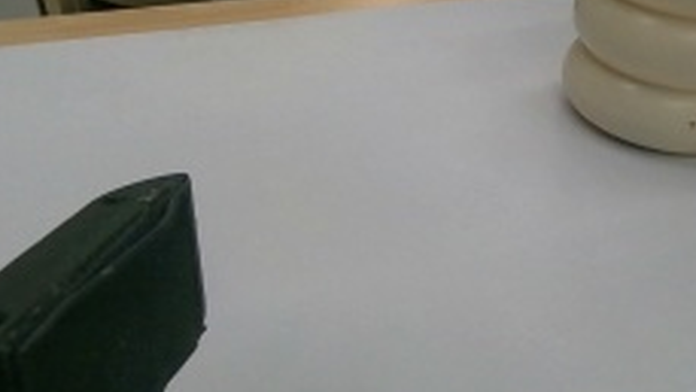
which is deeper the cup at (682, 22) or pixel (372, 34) Pixel (372, 34).
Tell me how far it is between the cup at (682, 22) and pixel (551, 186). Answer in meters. 0.088 meters.
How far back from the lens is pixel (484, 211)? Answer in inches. 10.3 inches.
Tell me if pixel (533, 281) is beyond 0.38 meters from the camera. No.
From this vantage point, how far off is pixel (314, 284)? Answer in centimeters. 23.2 centimeters.
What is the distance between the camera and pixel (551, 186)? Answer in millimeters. 274 millimeters.
